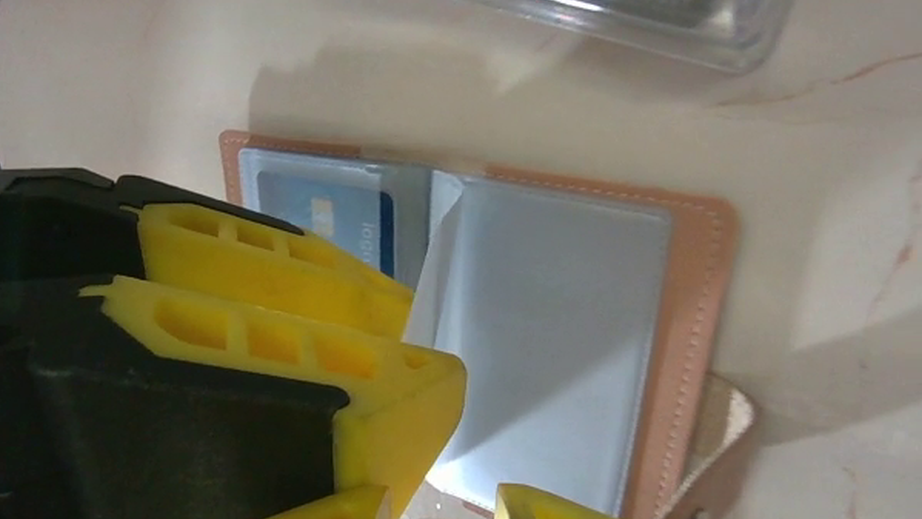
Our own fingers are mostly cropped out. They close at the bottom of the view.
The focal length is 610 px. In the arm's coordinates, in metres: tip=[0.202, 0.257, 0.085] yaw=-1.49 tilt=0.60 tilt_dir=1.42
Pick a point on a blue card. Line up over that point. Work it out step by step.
Blue card: at (347, 222)
Where the gripper would land: (592, 366)
Gap right in the image ≈ -0.074 m
Gap up in the image ≈ 0.027 m
Image right, in the arm's axes = (cos(yaw), sin(yaw)) = (cos(-1.49), sin(-1.49)) = (0.081, -0.997)
Image up, in the arm's axes = (-sin(yaw), cos(yaw)) = (0.997, 0.081)
Move = gap right × image right + gap up × image up = -0.074 × (0.081, -0.997) + 0.027 × (0.997, 0.081) = (0.021, 0.076) m
New position = tip + move = (0.202, 0.257) + (0.021, 0.076) = (0.223, 0.333) m
Length of the move = √(0.021² + 0.076²) = 0.079 m
Already lined up (within 0.02 m)? 0.079 ≥ 0.02, so no
